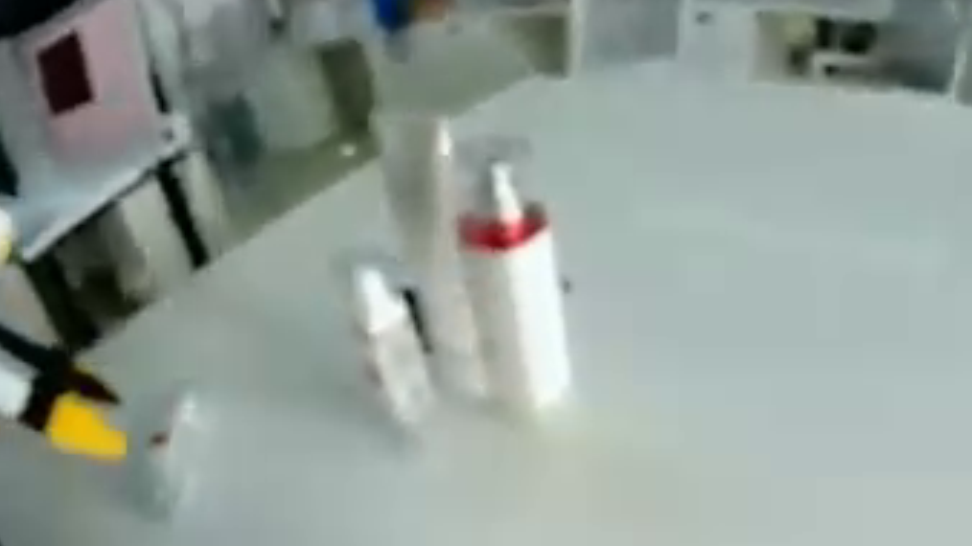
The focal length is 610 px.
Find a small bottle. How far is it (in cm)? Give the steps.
Location: (507, 242)
Opposite edges: (468, 294), (559, 279)
Apparent size = sqrt((559 - 468)^2 + (294 - 279)^2) = 92 px
True size ≈ 5.0 cm
Distance from the camera = focal length * true size / apparent size = 610 * 5.0 / 92 = 33.2 cm
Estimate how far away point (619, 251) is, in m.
0.51
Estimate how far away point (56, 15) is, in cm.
69.8
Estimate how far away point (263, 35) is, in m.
3.68
